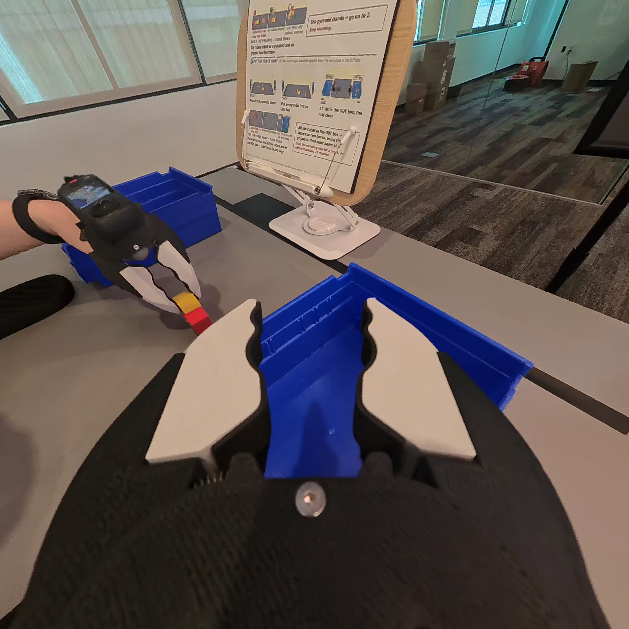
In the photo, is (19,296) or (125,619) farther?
(19,296)

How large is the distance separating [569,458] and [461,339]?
0.526 ft

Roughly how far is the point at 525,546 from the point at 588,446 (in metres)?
0.341

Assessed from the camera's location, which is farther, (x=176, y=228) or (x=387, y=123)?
(x=176, y=228)

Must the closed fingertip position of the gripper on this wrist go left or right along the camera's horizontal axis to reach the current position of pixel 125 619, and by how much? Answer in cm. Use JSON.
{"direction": "left", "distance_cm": 2.6}

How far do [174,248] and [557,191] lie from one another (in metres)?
2.885

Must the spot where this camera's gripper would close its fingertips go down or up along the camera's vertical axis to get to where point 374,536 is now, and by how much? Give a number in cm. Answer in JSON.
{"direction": "down", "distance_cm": 4.4}

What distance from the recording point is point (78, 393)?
0.359 m

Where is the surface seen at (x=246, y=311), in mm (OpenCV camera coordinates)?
(-30, -2, 116)

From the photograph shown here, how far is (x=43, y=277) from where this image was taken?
1.708 feet

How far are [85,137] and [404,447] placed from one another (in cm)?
318.9

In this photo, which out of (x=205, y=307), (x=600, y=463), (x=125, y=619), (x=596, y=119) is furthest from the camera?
(x=596, y=119)

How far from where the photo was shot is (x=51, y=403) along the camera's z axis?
0.352 m

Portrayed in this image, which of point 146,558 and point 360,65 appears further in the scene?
point 360,65

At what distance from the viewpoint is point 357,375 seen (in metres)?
0.340

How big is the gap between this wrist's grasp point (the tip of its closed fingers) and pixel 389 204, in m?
2.300

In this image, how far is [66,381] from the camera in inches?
14.73

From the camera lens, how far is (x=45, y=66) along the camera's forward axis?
1902mm

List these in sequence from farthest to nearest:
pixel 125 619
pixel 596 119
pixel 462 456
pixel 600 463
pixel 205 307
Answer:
pixel 596 119, pixel 205 307, pixel 600 463, pixel 462 456, pixel 125 619

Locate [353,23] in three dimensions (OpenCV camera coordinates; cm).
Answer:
(4.8, -35.6, 32.2)

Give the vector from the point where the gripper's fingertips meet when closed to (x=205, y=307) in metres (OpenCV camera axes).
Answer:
(-0.187, -0.006, 0.310)

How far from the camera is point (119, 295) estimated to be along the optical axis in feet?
1.623

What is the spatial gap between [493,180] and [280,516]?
3041 mm

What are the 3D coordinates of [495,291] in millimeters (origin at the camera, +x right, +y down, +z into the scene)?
(292, -37, 425)

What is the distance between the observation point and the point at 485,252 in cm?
163.3

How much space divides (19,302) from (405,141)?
393.8 cm

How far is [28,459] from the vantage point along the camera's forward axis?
12.03 inches
